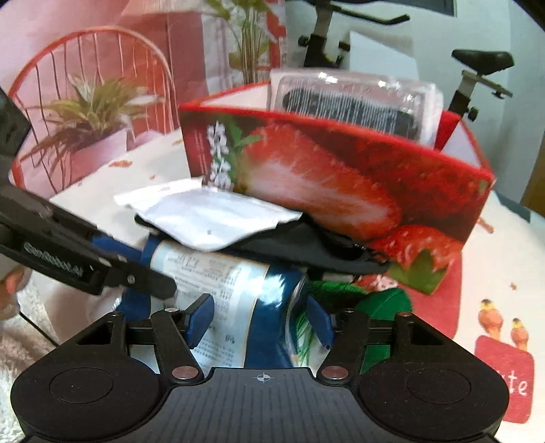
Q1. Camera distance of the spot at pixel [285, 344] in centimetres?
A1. 13.8

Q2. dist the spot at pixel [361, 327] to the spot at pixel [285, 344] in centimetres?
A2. 6.8

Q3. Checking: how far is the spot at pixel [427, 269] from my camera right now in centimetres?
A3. 18.3

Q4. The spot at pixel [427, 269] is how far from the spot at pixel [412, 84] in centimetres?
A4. 24.3

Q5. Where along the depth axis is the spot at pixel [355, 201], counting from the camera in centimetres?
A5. 19.2

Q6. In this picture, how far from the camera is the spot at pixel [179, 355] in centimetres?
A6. 6.2

